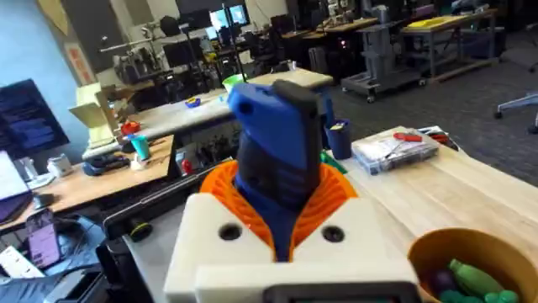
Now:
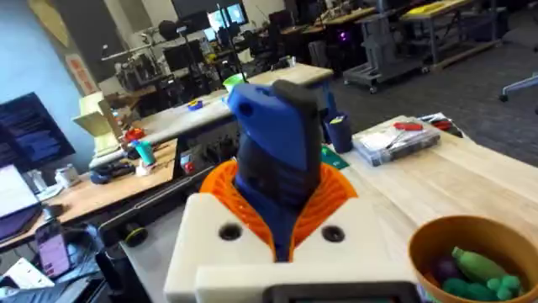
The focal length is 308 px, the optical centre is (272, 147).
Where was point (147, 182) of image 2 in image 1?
[141, 176]
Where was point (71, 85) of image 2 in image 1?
[69, 74]
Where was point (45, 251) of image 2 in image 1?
[35, 240]
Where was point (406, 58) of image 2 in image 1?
[404, 70]
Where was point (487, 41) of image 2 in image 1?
[485, 59]
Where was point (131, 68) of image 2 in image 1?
[130, 61]
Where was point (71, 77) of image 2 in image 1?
[68, 67]
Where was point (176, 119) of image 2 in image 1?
[172, 115]
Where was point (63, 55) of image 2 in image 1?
[62, 43]
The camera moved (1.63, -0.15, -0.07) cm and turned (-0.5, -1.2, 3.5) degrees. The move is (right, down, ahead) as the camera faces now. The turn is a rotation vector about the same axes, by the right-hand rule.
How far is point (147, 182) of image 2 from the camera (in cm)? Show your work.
In image 1: (141, 176)
Lens distortion: small
Without the rotation = (141, 176) rotated by (0.5, 1.2, -3.5) degrees = (151, 181)
Shift in x = 151 - 147 = 4 px, too small to triangulate
Depth ≈ 144.0 cm
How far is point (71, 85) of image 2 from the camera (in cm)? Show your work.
In image 1: (69, 74)
Lens distortion: small
Without the rotation = (69, 74) rotated by (0.5, 1.2, -3.5) degrees = (74, 84)
Shift in x = 74 - 71 = 3 px, too small to triangulate
Depth ≈ 255.9 cm
